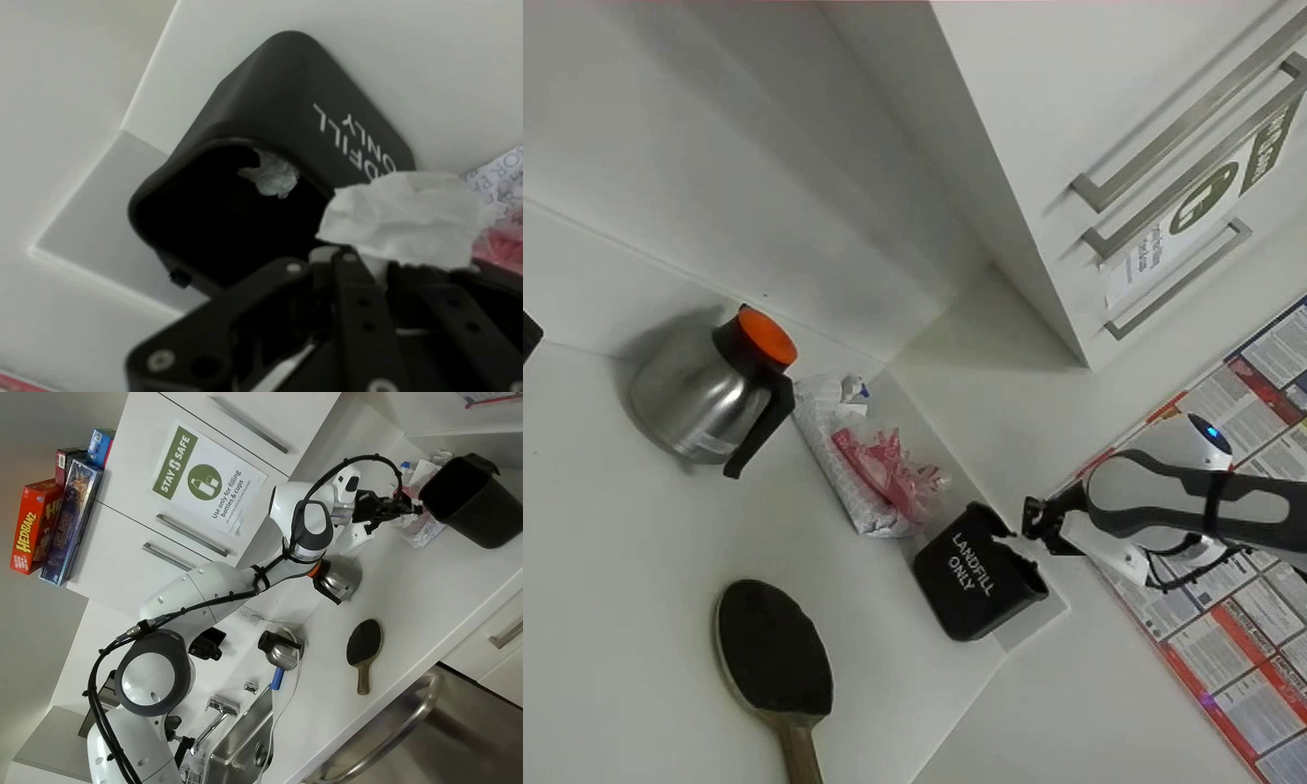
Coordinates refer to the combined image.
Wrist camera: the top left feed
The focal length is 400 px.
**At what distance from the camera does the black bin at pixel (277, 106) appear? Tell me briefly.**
It's about 20.4 centimeters away.

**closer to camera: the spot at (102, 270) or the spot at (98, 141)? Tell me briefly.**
I'd say the spot at (102, 270).

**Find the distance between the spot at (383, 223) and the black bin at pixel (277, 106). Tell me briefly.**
The distance is about 9.7 centimeters.

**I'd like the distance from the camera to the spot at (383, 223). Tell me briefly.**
Approximately 13.0 centimeters.

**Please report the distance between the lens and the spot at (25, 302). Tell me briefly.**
About 30.3 centimeters.

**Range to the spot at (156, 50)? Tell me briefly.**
The spot at (156, 50) sits about 33.9 centimeters away.

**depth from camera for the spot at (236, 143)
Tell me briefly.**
17.9 centimeters.

